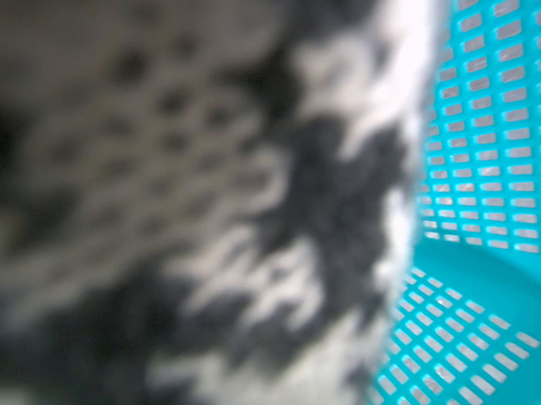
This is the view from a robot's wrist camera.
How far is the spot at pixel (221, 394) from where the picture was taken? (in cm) 3 cm
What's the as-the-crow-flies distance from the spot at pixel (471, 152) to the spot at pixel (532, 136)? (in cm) 3 cm
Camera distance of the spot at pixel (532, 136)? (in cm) 14 cm
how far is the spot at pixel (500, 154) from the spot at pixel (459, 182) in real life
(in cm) 3 cm
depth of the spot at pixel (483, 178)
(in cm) 18 cm
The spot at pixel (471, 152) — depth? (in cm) 17 cm
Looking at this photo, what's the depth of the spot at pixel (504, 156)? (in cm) 16 cm
